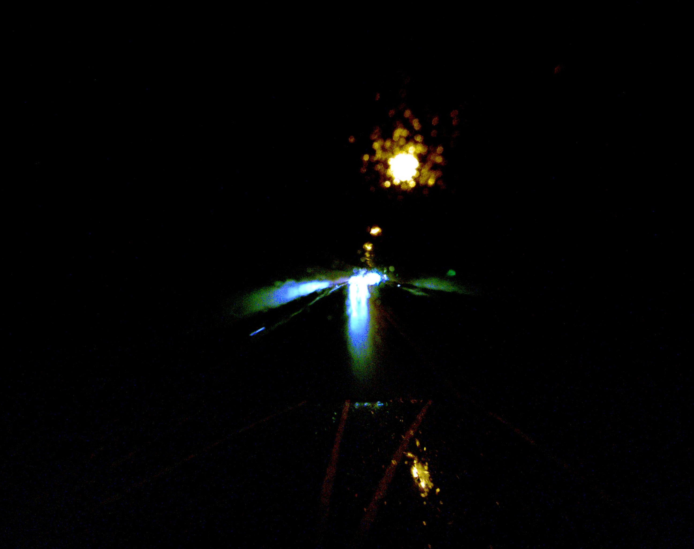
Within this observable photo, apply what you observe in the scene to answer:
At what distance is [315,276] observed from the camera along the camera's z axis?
23552mm

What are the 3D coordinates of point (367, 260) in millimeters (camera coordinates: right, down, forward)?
(4640, -3999, 59301)

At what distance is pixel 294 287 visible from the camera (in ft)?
50.5

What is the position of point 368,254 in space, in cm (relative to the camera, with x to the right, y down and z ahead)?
(342, -394, 4229)

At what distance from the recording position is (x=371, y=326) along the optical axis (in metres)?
7.97

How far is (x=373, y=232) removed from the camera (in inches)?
768

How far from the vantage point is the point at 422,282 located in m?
23.8

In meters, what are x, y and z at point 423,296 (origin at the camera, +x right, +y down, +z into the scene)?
(5.37, 1.35, 17.31)

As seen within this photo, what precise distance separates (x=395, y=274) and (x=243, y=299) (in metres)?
39.8

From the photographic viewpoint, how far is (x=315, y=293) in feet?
69.1

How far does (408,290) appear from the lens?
73.8 ft

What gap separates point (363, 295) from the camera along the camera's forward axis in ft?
62.4

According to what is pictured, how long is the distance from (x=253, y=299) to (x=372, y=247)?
23.0m

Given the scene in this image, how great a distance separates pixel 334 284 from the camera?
36.6m
